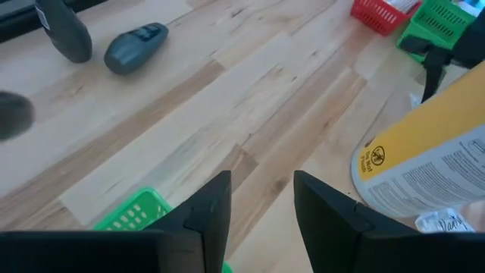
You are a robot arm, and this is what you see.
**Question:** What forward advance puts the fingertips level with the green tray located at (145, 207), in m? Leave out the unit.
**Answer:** 0.097

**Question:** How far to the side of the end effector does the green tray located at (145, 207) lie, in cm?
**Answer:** left 10.3

